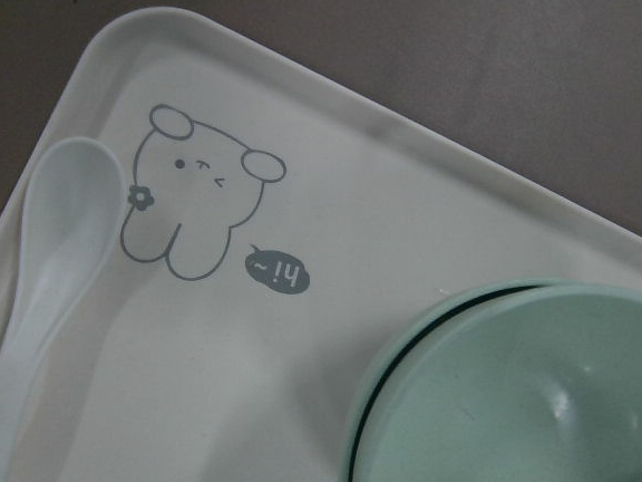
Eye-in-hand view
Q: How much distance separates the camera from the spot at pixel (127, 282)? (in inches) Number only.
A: 8.2
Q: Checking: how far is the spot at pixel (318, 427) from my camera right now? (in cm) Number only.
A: 22.0
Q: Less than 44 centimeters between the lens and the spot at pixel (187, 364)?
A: Yes.
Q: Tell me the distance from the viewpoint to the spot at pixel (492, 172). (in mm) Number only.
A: 226
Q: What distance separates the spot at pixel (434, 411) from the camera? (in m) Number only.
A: 0.177
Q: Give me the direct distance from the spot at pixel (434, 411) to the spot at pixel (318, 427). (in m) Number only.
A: 0.062
